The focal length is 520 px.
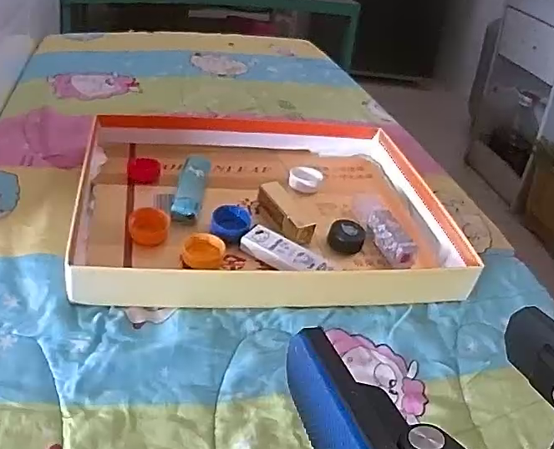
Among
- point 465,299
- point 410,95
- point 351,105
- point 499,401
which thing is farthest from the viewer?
point 410,95

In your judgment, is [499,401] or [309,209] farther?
[309,209]

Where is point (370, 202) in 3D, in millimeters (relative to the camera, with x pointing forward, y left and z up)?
(434, -80, 18)

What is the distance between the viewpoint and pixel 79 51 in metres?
0.726

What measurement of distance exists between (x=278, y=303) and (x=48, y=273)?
15.7 cm

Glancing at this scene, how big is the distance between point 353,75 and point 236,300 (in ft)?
7.545

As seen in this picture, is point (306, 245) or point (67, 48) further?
point (67, 48)

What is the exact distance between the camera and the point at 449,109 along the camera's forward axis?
2.339 metres

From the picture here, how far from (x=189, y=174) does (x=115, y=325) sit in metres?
0.164

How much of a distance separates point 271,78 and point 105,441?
1.929ft

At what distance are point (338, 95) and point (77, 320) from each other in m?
0.520

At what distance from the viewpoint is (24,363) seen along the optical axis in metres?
0.263

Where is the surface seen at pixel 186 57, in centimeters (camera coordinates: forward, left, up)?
(75.2, 13.1, 25.6)

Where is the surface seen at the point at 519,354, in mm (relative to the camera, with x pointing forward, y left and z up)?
(143, -76, -39)

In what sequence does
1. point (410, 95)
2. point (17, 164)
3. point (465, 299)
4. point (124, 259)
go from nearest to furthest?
point (124, 259)
point (465, 299)
point (17, 164)
point (410, 95)

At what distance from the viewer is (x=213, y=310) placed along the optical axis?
33.1 cm

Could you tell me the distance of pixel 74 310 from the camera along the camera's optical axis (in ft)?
0.997

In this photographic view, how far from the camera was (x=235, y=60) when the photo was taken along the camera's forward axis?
0.769 m

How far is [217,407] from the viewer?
0.272 metres

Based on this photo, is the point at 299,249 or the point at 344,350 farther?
the point at 299,249

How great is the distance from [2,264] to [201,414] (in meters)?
0.177

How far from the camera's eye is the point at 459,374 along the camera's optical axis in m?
0.324

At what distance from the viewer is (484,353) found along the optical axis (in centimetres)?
34.3
